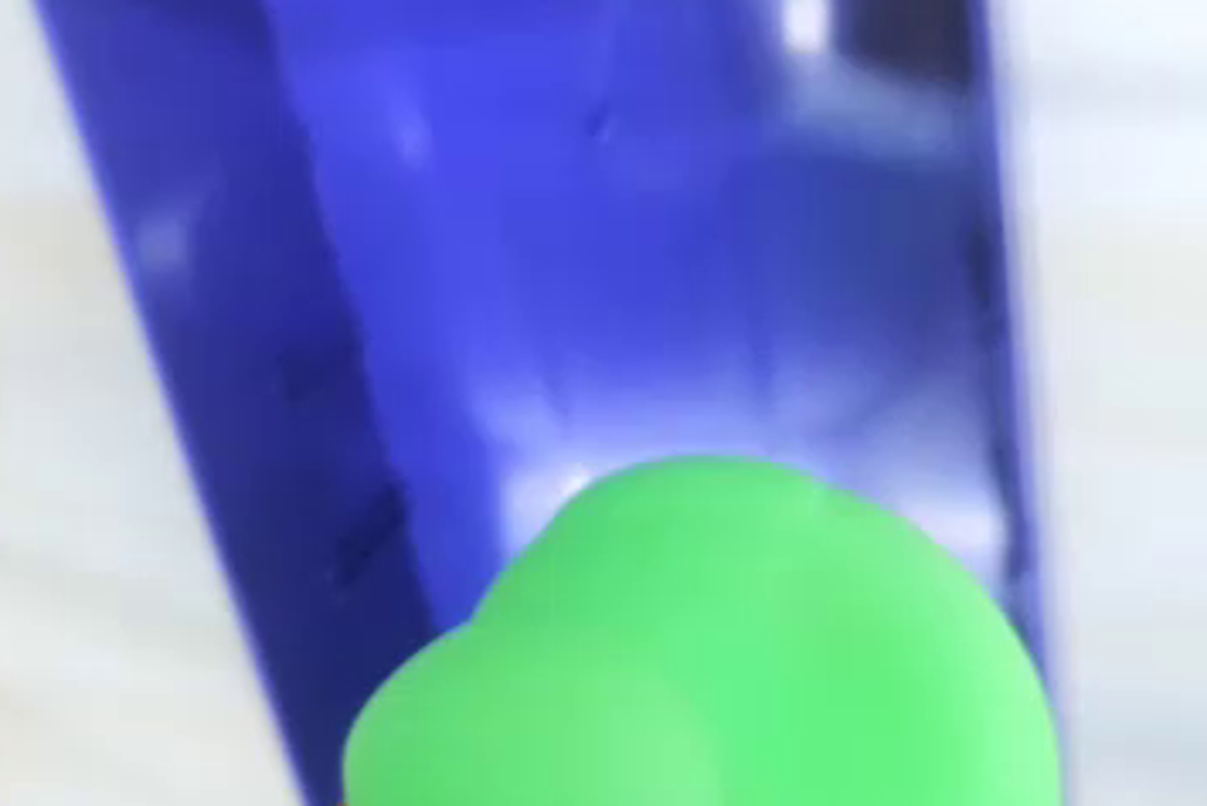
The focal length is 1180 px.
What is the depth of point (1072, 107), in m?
0.162
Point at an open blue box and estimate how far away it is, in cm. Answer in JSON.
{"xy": [491, 124], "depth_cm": 19.0}
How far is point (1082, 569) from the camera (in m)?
0.183
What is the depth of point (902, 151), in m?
0.169
